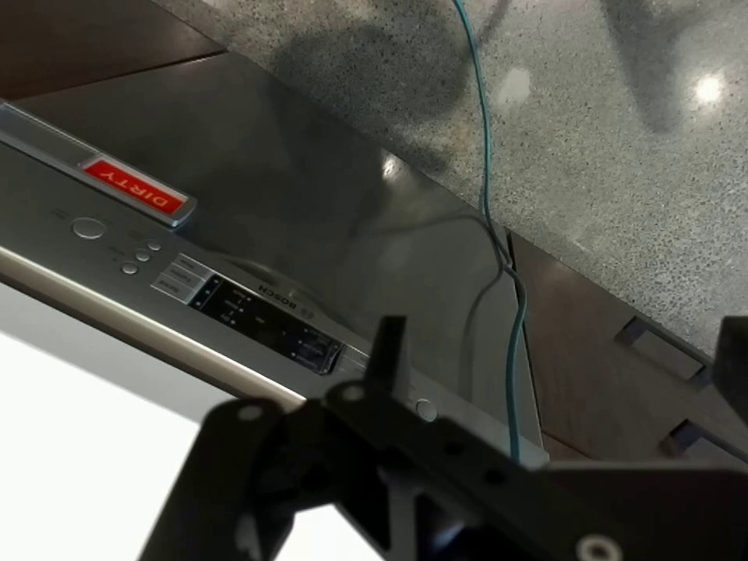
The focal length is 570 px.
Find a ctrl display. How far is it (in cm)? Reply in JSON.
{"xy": [225, 302], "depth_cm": 44.8}
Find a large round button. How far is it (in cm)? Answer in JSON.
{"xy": [86, 227], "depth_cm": 42.5}
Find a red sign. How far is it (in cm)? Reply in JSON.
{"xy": [163, 199], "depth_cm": 51.2}
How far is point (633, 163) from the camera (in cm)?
114.8
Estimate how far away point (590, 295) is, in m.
1.116
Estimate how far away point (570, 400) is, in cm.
71.5
